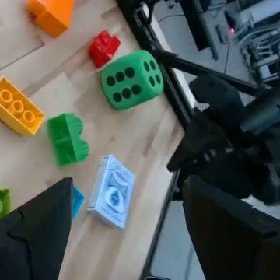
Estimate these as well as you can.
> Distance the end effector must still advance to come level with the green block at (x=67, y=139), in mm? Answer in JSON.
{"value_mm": 197}
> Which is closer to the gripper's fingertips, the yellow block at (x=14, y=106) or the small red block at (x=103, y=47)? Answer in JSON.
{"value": "yellow block"}
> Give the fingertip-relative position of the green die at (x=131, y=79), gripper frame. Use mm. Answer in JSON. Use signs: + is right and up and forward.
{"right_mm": 30, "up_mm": 12, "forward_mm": 313}
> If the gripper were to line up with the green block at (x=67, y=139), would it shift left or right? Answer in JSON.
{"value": "left"}
